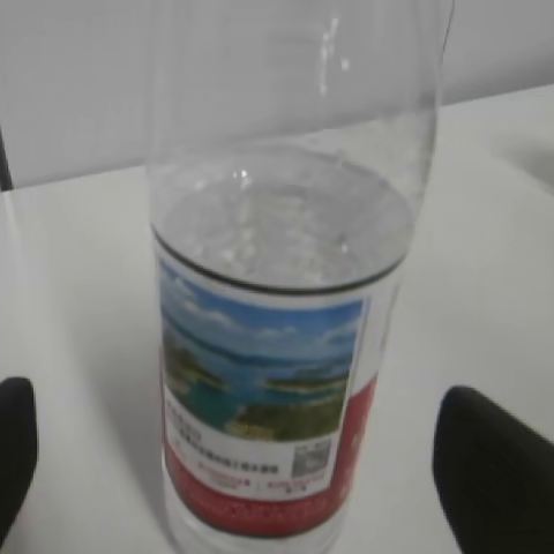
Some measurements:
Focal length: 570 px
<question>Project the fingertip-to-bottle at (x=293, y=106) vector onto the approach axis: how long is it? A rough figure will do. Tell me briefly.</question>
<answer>Estimated 0.38 m.</answer>
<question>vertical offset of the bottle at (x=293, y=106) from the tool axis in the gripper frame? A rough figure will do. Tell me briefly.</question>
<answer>Moving 0.02 m up aligns it.</answer>
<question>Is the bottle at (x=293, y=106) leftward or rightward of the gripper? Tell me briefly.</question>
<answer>From what I can see, right.</answer>
